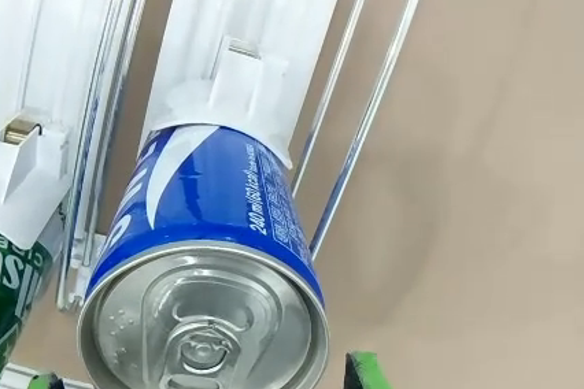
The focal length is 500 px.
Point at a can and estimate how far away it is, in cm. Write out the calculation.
Position in the image: (204, 323)
Edge pixels: (106, 244), (327, 329)
Apparent size = sqrt((327 - 106)^2 + (329 - 244)^2) = 237 px
Real size ≈ 4.8 cm
Depth = focal length * real size / apparent size = 500 * 4.8 / 237 = 10.1 cm
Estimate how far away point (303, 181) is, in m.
0.235
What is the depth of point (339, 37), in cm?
19.8
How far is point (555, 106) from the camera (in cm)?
21.9
